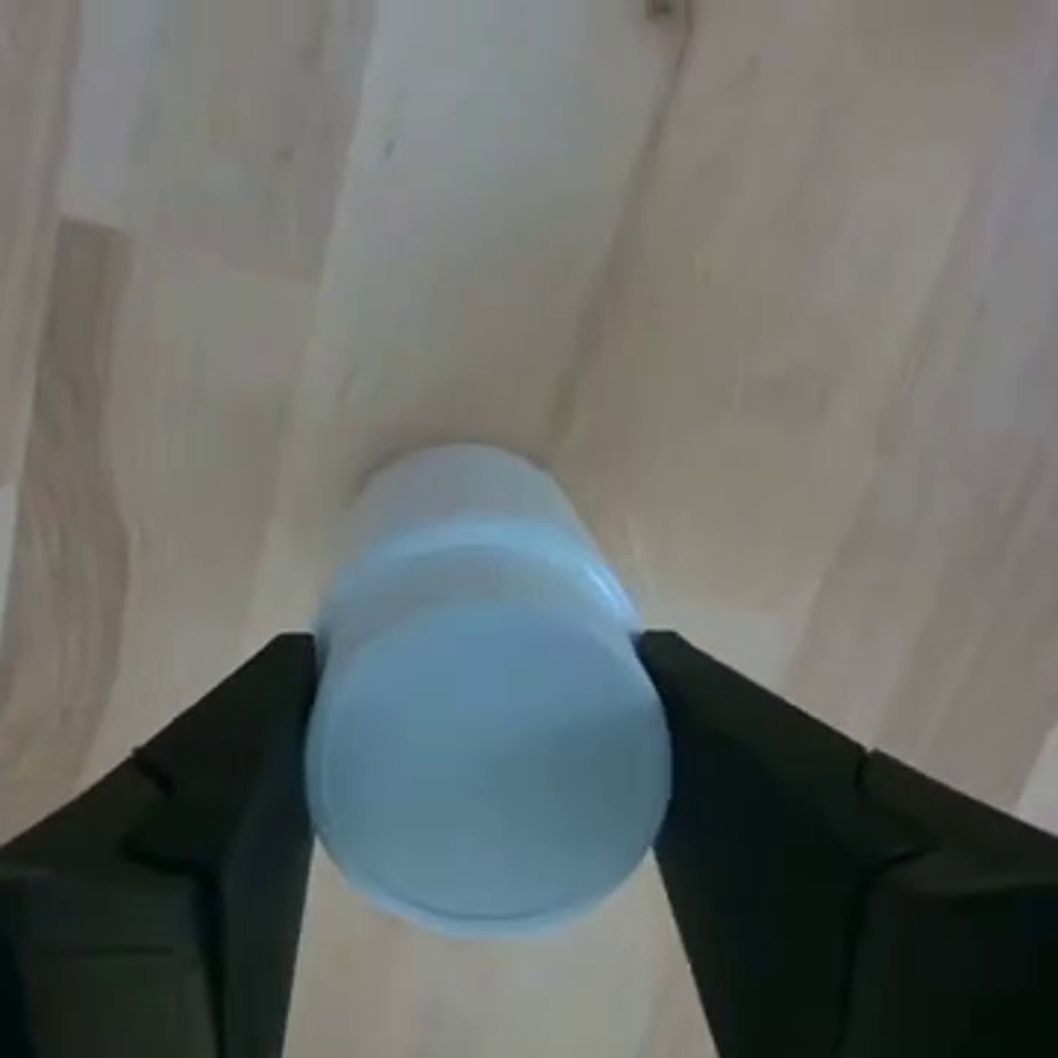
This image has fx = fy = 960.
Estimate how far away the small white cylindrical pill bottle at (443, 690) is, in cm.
8.9
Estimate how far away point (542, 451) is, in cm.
15.3
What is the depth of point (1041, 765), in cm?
15.6
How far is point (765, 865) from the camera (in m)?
0.07
